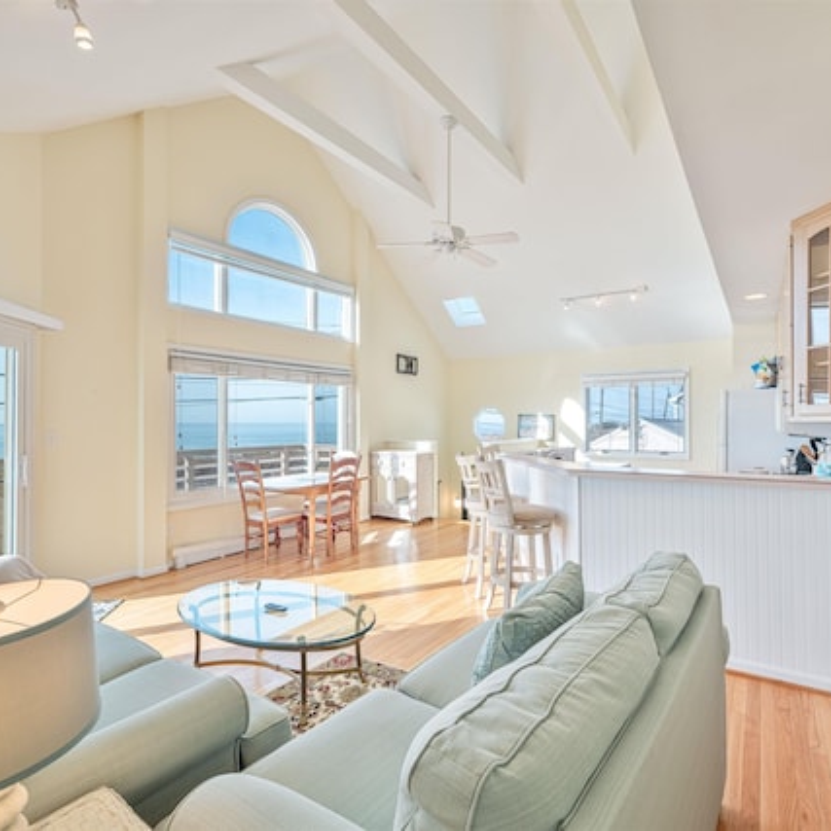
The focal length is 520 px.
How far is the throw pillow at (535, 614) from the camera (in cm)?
129.3
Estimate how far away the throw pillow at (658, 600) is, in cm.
136.6
